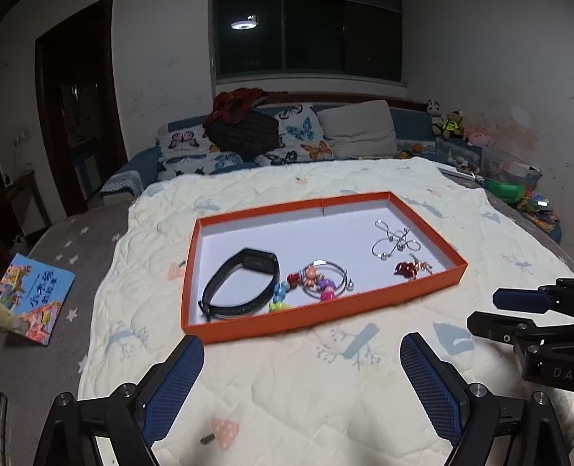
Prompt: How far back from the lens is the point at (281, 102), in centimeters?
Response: 186.8 cm.

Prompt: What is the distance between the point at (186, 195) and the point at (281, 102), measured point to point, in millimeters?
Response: 1699 mm.

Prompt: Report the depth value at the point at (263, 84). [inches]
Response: 81.3 in.

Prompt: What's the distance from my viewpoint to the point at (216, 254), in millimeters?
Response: 342 mm.

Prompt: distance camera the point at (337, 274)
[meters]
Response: 0.289 m.

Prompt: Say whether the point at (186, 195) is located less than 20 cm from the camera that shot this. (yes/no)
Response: No.

